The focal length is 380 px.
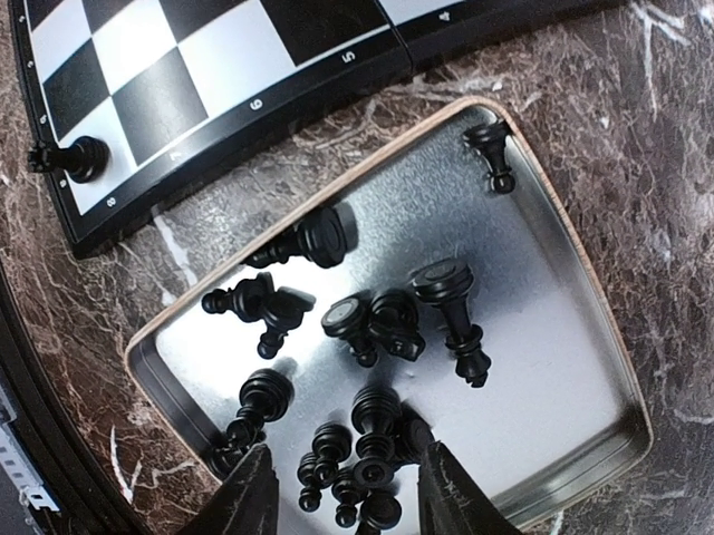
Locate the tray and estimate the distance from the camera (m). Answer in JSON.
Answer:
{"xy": [547, 336], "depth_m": 0.130}

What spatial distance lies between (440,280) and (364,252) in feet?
0.097

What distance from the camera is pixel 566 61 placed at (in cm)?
11.0

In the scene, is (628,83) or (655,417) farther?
(655,417)

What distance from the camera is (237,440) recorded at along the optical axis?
0.126 m

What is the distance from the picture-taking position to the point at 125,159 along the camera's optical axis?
0.115 metres

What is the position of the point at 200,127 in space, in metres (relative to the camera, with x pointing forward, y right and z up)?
(0.111, -0.047, 0.045)

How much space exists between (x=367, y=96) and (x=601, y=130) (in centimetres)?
8.8

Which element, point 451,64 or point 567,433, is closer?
point 451,64

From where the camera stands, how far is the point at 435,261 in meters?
0.128

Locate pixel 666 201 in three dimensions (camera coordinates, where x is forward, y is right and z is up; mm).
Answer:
(115, 128, 27)

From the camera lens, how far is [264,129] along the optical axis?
0.364 ft

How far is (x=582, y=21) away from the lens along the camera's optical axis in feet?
0.347

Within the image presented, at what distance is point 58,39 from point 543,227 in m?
0.207

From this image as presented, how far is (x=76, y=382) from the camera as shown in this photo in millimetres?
155

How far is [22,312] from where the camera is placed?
5.97 inches

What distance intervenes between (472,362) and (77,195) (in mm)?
156

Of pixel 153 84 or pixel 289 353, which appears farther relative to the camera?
pixel 289 353
